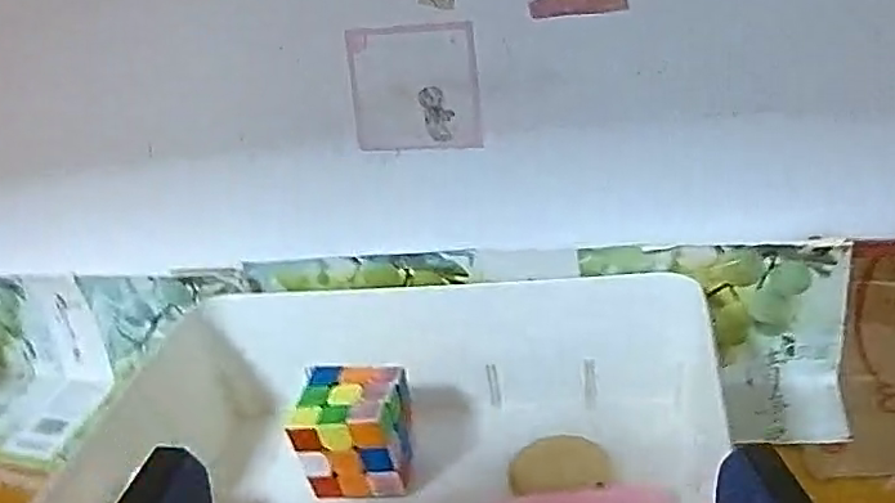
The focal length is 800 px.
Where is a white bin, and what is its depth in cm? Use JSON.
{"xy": [616, 359], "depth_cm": 46.0}
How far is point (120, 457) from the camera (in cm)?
39.0
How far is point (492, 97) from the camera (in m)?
0.421
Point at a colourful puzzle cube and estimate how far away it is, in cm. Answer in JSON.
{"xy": [350, 423], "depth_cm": 40.5}
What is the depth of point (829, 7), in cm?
35.9
